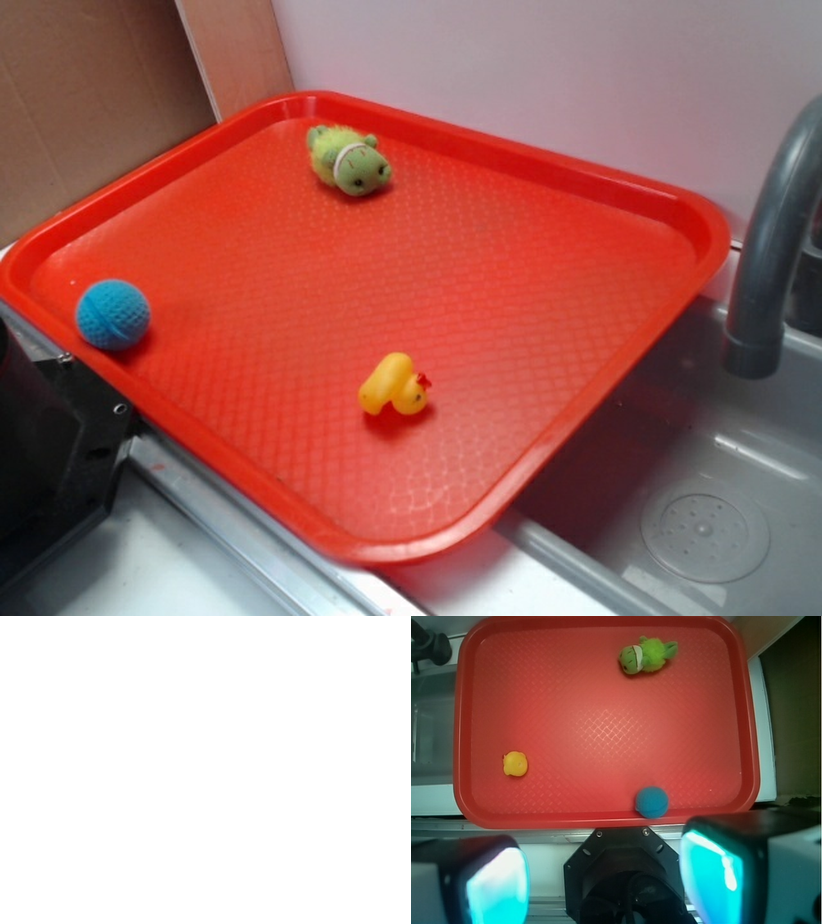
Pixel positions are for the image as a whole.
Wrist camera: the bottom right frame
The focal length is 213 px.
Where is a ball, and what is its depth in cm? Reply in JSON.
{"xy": [652, 801], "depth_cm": 26.0}
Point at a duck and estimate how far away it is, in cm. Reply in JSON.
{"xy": [515, 764], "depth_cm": 26.8}
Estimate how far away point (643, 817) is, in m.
0.27
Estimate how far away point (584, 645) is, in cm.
30.1
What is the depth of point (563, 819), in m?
0.26
